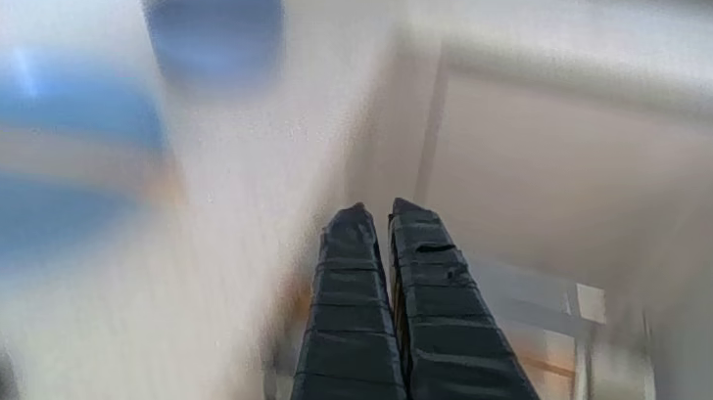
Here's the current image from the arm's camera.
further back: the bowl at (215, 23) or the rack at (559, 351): The rack.
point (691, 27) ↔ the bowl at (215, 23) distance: 42.7 cm.
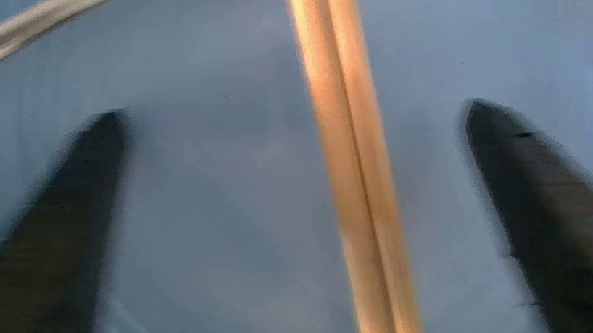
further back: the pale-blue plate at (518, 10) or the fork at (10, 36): The pale-blue plate.
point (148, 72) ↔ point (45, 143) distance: 3.3 cm.
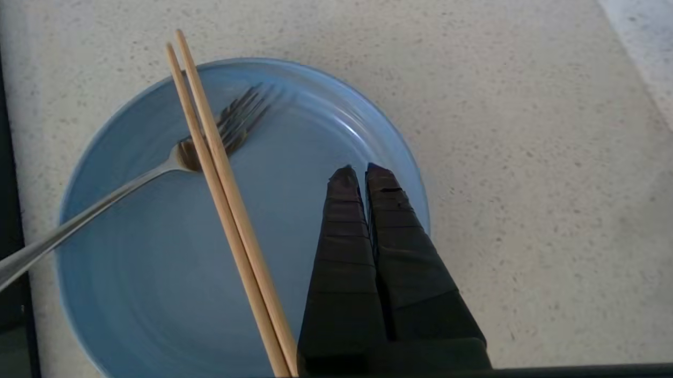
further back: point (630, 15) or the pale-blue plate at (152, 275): Point (630, 15).
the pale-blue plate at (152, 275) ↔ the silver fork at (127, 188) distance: 5.2 cm.
